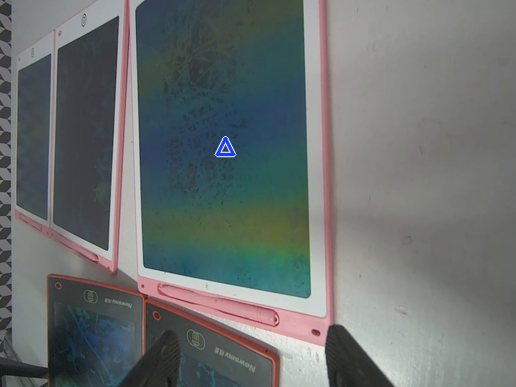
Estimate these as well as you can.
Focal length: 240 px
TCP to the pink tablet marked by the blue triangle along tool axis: 11.3 centimeters
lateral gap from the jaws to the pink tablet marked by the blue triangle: left by 0.3 centimeters
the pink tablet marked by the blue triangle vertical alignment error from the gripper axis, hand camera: up by 4.0 centimeters
